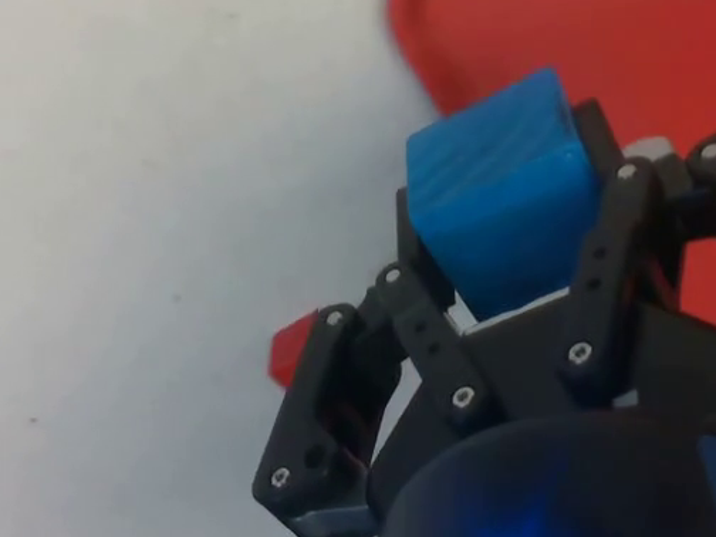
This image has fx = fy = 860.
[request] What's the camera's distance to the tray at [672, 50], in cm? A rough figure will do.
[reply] ~33 cm
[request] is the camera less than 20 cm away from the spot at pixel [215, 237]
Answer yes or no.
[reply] no
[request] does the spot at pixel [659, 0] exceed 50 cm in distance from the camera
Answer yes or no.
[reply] no
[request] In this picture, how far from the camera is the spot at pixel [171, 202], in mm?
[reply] ~372 mm
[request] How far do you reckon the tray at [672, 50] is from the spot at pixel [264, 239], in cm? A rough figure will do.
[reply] ~18 cm
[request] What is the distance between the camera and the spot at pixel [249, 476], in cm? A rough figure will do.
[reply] ~48 cm
